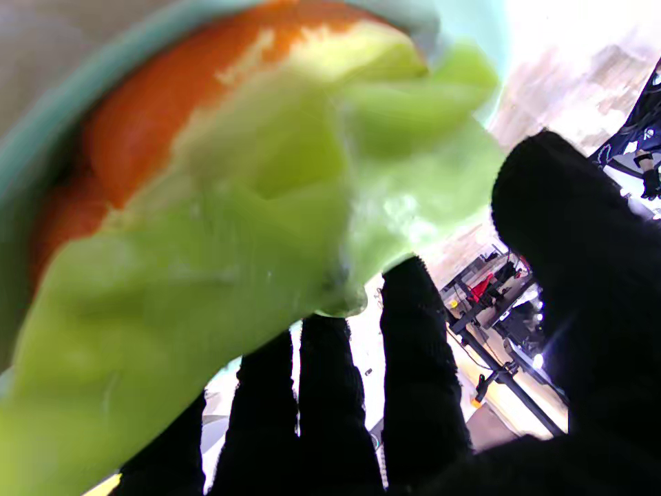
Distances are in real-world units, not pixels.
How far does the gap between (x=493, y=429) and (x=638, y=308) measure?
1.086 meters

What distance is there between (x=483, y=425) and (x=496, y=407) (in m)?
0.069

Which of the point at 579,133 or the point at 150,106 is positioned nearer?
the point at 150,106

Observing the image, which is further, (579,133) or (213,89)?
(579,133)

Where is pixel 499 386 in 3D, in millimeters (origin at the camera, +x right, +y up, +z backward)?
(508, -414, -1102)

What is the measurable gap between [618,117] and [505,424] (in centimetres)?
79.0

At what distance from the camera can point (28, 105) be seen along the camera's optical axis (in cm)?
7.1

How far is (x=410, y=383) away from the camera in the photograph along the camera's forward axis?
0.360 feet

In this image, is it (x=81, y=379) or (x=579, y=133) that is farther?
(x=579, y=133)

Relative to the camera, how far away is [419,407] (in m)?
0.102

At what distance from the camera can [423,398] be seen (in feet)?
0.343

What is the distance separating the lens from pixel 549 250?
0.062m

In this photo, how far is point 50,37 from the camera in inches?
2.56

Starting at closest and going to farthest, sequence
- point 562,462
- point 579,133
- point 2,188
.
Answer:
1. point 562,462
2. point 2,188
3. point 579,133

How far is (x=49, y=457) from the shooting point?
0.064 meters

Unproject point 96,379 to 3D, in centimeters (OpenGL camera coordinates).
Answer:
(-4.1, -2.3, -6.7)

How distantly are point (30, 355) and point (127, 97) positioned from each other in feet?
0.151

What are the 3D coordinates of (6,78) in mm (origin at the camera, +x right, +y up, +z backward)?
(-55, 29, -66)

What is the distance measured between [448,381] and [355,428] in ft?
0.100

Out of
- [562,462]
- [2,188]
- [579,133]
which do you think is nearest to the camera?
[562,462]

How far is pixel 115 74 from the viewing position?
0.067 meters

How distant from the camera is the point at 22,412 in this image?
64 millimetres

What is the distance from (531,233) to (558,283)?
0.40 inches
